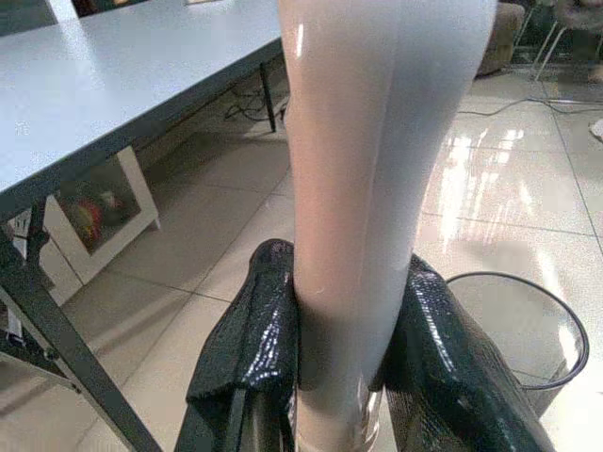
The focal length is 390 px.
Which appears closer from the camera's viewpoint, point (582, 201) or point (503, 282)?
point (503, 282)

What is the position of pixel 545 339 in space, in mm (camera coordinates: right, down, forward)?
(398, 183, 623)

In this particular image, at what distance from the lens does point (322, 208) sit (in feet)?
0.185

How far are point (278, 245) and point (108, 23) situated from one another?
96.2 cm

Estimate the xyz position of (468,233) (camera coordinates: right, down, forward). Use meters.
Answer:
(0.460, 0.013, 1.060)

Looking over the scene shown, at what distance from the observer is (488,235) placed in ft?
3.418

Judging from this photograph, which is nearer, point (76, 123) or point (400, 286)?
point (400, 286)

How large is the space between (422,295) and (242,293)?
31mm

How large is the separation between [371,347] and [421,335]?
1.1cm

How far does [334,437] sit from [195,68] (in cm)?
45.7

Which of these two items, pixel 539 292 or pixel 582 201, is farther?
pixel 582 201

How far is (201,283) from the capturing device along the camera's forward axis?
3.375ft

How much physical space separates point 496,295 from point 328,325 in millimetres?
700

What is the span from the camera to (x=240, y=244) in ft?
3.718

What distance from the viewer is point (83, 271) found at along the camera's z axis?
0.986 metres

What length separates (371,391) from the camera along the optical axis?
0.246 ft

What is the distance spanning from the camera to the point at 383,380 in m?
0.074

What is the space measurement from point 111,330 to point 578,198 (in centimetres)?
134.3

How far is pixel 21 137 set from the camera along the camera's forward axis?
1.101 ft

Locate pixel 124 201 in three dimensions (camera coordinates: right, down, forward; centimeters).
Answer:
(-50.9, -7.8, 108.1)

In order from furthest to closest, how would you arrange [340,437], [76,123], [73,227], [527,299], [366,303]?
[73,227] → [527,299] → [76,123] → [340,437] → [366,303]

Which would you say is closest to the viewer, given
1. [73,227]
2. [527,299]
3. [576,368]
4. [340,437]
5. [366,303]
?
[366,303]

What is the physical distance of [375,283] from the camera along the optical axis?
0.198 ft
